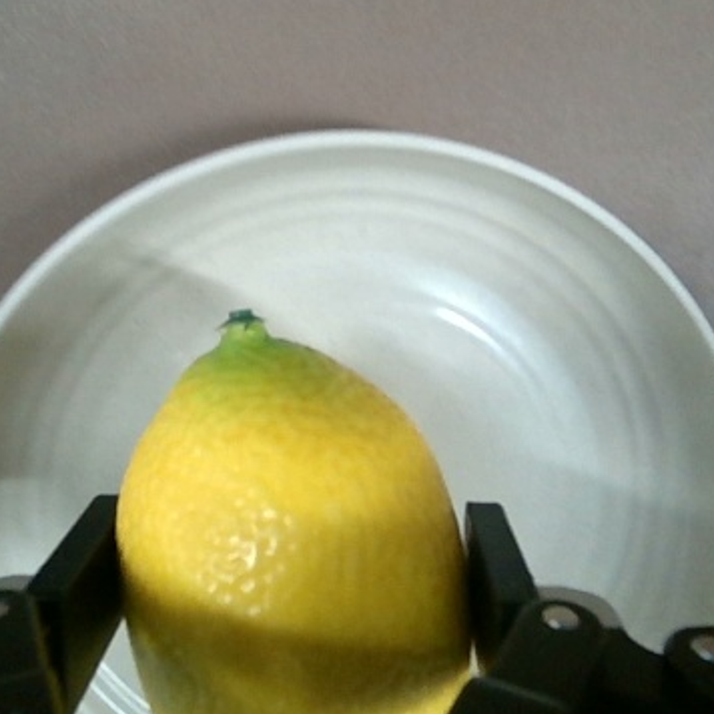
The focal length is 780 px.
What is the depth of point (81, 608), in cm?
12.9
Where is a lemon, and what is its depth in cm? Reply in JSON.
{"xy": [293, 562], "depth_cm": 11.6}
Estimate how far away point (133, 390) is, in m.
0.19
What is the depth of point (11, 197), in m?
0.19
